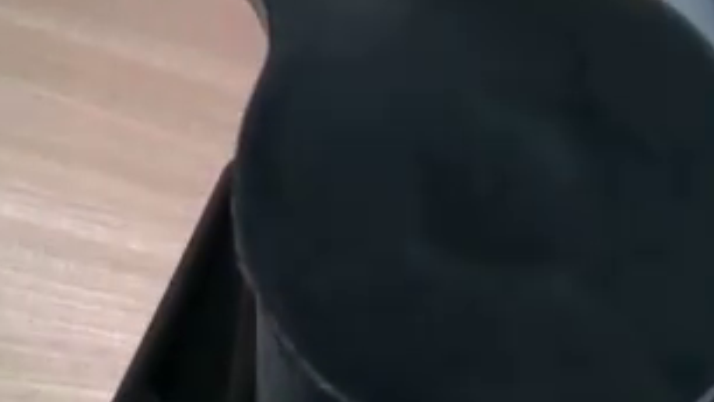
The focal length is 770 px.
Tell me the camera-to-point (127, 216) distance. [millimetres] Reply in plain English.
In camera coordinates, point (127, 216) has a depth of 443 mm.

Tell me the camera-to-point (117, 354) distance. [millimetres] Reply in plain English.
In camera coordinates, point (117, 354) has a depth of 401 mm.

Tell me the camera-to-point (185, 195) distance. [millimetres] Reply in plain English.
In camera coordinates, point (185, 195) has a depth of 469 mm.

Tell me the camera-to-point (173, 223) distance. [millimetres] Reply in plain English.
In camera coordinates, point (173, 223) has a depth of 455 mm.

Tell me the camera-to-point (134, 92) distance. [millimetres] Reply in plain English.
In camera coordinates, point (134, 92) has a depth of 485 mm.

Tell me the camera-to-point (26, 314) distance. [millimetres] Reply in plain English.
In camera coordinates, point (26, 314) has a depth of 388 mm.

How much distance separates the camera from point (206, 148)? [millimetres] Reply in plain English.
Relative to the camera, point (206, 148) sits at a depth of 492 mm.

